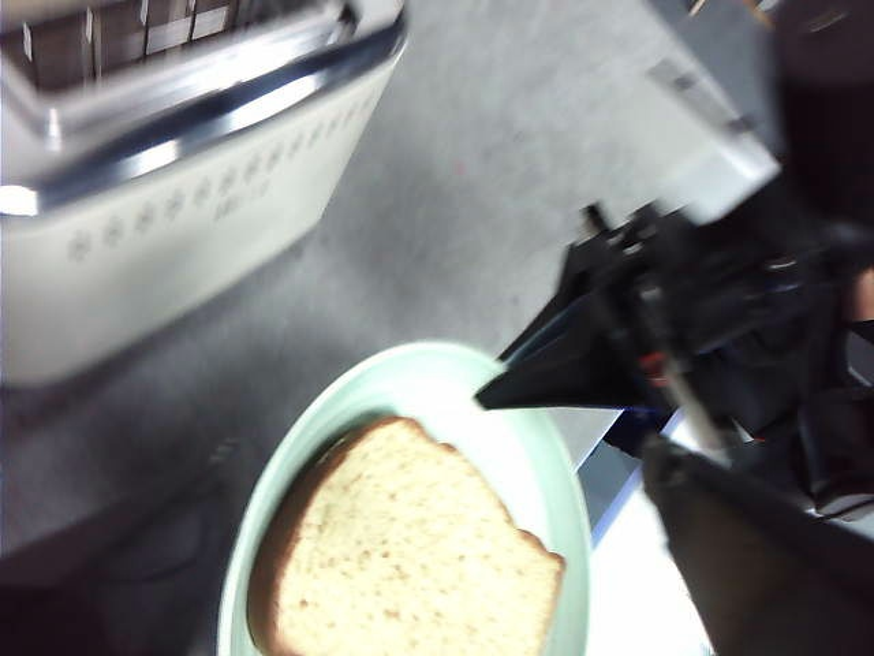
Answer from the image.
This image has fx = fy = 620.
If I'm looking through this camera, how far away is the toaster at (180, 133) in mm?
About 234 millimeters
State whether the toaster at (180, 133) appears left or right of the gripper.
Left
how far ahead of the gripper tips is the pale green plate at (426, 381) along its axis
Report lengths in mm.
About 100 millimeters
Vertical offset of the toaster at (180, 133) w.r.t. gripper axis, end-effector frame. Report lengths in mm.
Up: 59 millimeters
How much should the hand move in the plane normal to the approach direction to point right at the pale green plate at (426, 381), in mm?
Left: 8 millimeters; down: 30 millimeters
